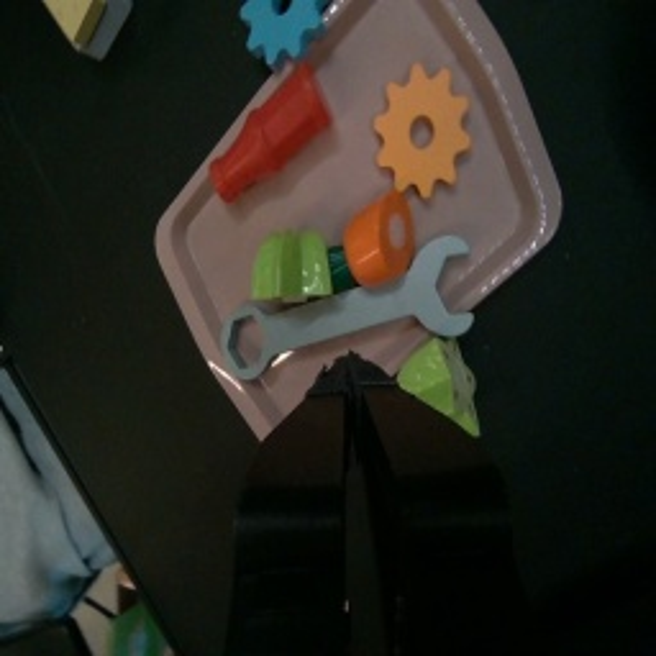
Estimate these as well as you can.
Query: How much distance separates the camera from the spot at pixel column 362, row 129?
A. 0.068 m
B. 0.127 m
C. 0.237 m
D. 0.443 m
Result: C
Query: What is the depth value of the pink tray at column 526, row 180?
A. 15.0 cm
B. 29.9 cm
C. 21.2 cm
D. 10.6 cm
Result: C
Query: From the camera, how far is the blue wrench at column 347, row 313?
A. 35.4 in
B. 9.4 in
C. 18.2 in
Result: B
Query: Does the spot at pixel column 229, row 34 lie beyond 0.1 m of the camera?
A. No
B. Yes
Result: B
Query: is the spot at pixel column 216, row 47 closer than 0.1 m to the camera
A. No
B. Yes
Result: A
